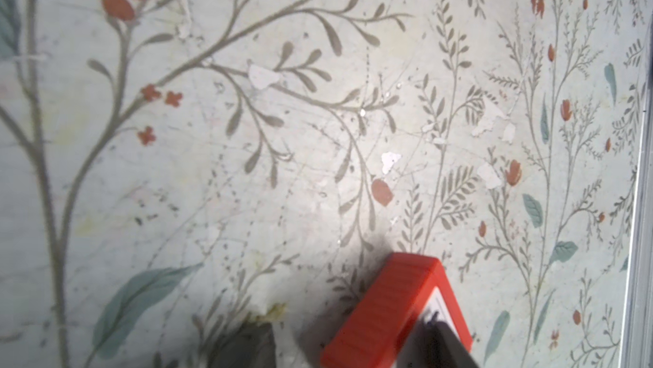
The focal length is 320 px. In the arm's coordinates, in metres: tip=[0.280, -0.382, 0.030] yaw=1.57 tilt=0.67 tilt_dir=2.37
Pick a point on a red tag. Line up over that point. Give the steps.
Red tag: pixel (381, 317)
Spot straight below the gripper: (348, 343)
Error right in the image ≈ 0.008 m
Error up in the image ≈ 0.007 m
Image right, in the arm's axes = (cos(yaw), sin(yaw)) = (cos(1.57), sin(1.57)) = (0.001, 1.000)
Image up, in the arm's axes = (-sin(yaw), cos(yaw)) = (-1.000, 0.001)
Move = error right × image right + error up × image up = 0.008 × (0.001, 1.000) + 0.007 × (-1.000, 0.001) = (-0.007, 0.008) m
Target = tip + move = (0.280, -0.382) + (-0.007, 0.008) = (0.273, -0.374) m
Length of the move = √((-0.007)² + 0.008²) = 0.011 m
Lined up already (within 0.02 m)? 0.011 < 0.02, so yes
